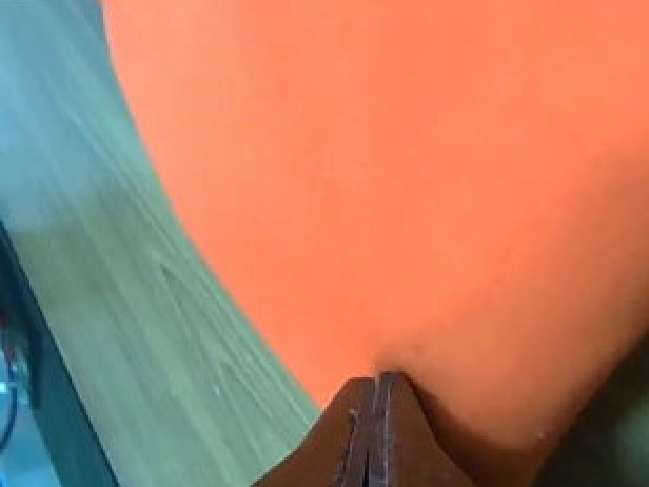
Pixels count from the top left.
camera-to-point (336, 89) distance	13.8 centimeters.
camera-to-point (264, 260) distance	18.0 centimeters.
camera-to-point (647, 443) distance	9.8 centimeters.
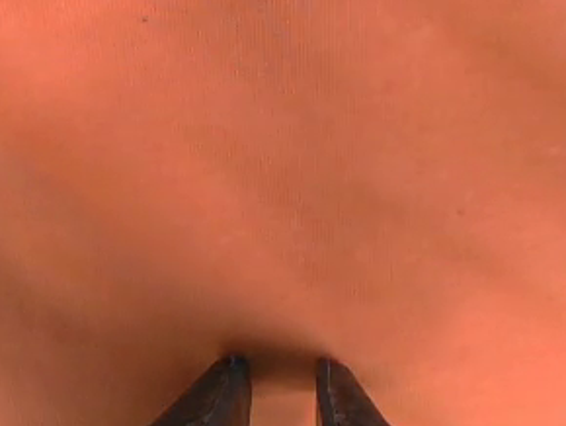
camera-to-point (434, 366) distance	16.6 centimeters.
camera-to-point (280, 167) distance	13.8 centimeters.
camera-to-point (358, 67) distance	13.6 centimeters.
